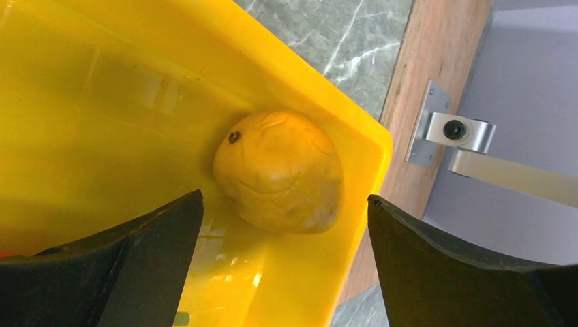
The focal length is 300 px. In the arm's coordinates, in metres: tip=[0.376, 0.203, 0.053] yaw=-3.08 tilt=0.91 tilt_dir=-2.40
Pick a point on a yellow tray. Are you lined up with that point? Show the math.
Yellow tray: pixel (133, 75)
Where the gripper would land if lowered vertically: (282, 199)
Gap right in the image: about -0.047 m
Gap up in the image: about 0.061 m
Image right, in the arm's axes = (cos(yaw), sin(yaw)) = (cos(-3.08), sin(-3.08)) = (-0.998, -0.062)
Image up, in the arm's axes = (-sin(yaw), cos(yaw)) = (0.062, -0.998)
Move = gap right * image right + gap up * image up = -0.047 * (-0.998, -0.062) + 0.061 * (0.062, -0.998) = (0.051, -0.058) m
Goal = tip + move = (0.376, 0.203) + (0.051, -0.058) = (0.427, 0.145) m
Distance to move = sqrt(0.051^2 + (-0.058)^2) = 0.077 m
Lined up (within 0.02 m)? 0.077 >= 0.02, so no
